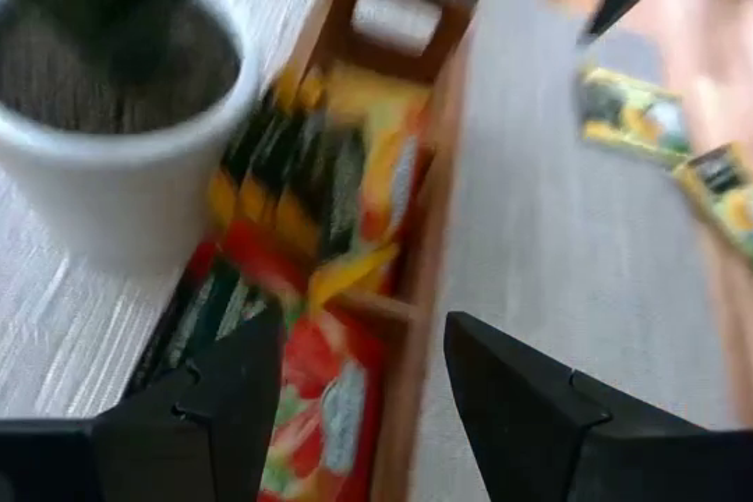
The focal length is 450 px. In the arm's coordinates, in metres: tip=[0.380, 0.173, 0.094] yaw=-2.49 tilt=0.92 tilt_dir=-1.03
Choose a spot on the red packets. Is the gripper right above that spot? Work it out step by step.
Red packets: at (308, 377)
Where the gripper would land: (350, 377)
Error right in the image ~ -0.014 m
Error up in the image ~ -0.003 m
Image right, in the arm's axes = (cos(yaw), sin(yaw)) = (cos(-2.49), sin(-2.49)) = (-0.795, -0.606)
Image up, in the arm's axes = (-sin(yaw), cos(yaw)) = (0.606, -0.795)
Move = error right * image right + error up * image up = -0.014 * (-0.795, -0.606) + (-0.003) * (0.606, -0.795) = (0.009, 0.011) m
Goal = tip + move = (0.380, 0.173) + (0.009, 0.011) = (0.389, 0.184) m
Length of the move = sqrt(0.009**2 + 0.011**2) = 0.014 m
Lined up (within 0.02 m)? 0.014 < 0.02, so yes
